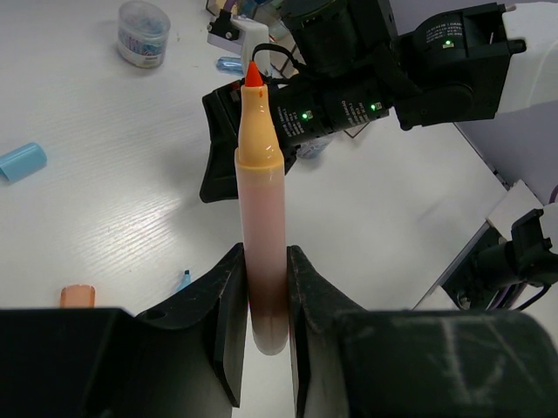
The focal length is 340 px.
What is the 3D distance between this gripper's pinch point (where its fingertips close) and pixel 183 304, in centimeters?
7.0

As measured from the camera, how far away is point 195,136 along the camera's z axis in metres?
0.43

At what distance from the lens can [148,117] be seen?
41.3 cm

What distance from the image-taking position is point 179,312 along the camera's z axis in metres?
0.08

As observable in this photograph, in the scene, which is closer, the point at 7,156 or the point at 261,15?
the point at 7,156

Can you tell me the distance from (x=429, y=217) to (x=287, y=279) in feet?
1.69

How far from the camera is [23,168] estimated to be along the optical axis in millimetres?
322

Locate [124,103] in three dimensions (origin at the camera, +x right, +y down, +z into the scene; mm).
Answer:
(-189, -133, 407)

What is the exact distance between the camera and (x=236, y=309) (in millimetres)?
78

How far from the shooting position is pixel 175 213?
0.38m

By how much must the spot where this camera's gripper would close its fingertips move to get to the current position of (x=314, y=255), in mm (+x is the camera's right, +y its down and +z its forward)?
(47, 36, 282)

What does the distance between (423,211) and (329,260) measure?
217mm

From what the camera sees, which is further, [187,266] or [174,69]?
[174,69]

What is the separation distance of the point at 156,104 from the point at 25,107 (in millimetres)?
135

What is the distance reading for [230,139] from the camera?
0.992ft

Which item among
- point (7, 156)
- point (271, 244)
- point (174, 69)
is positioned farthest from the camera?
point (174, 69)

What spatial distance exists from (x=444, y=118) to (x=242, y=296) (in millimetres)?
236

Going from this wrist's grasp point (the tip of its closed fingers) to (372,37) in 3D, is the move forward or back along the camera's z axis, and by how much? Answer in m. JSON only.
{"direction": "forward", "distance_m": 0.091}

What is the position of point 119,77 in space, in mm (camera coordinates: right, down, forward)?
(-200, -169, 419)

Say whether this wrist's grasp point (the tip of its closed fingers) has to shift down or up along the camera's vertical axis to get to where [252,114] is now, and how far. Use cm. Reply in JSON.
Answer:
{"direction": "up", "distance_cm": 4.3}

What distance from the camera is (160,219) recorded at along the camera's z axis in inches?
14.46

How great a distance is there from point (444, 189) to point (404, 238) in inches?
6.31

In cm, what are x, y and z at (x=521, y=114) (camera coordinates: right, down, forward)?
(47.2, -19.5, 66.2)

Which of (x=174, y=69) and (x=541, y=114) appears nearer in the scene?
(x=174, y=69)

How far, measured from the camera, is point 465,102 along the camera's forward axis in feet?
0.80

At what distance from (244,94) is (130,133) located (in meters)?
0.35

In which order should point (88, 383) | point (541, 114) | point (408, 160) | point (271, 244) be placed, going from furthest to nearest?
point (541, 114) → point (408, 160) → point (271, 244) → point (88, 383)
